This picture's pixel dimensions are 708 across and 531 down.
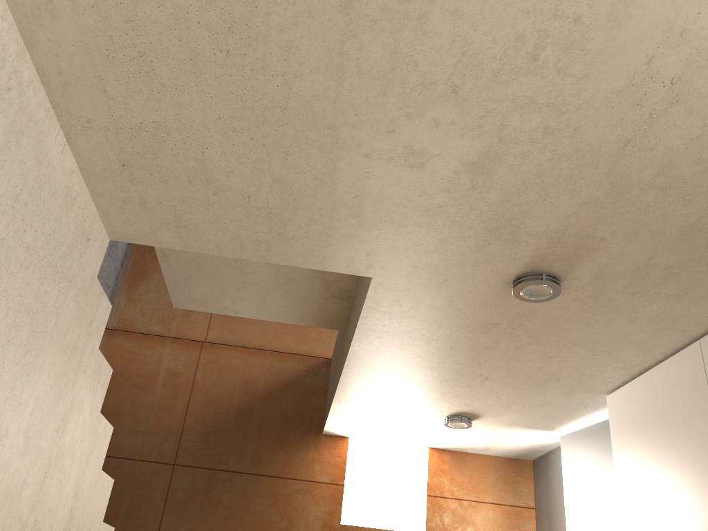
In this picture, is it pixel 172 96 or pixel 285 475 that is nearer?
pixel 172 96

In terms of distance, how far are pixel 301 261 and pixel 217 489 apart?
262 centimetres

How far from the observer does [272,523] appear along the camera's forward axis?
13.8ft

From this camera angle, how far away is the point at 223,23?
4.55 ft

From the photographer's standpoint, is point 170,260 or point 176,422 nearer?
point 170,260

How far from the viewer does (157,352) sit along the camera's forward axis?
4.68 meters

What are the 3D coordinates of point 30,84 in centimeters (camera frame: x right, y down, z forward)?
(-82, -46, 155)

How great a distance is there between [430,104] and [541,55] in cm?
29

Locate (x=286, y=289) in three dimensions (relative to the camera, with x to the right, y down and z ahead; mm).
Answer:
(-351, 124, 3191)

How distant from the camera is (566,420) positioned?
12.1 feet

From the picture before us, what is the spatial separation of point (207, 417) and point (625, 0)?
399 centimetres

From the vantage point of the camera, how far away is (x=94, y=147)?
71.8 inches

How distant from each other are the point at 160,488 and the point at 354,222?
3057 millimetres

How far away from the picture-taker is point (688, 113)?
4.88ft

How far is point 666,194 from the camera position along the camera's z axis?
1.76m

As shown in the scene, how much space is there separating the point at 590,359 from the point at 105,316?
7.00 ft

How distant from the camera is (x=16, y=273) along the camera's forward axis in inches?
63.8

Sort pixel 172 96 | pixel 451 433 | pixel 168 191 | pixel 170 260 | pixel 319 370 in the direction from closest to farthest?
1. pixel 172 96
2. pixel 168 191
3. pixel 170 260
4. pixel 451 433
5. pixel 319 370

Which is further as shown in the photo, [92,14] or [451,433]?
[451,433]

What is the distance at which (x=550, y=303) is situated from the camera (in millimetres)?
2410

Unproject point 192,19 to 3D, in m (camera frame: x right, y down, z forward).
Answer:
(-0.36, -0.56, 1.38)

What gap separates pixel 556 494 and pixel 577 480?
0.58 m

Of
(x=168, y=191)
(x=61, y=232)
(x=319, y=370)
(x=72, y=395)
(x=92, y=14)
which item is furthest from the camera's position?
(x=319, y=370)
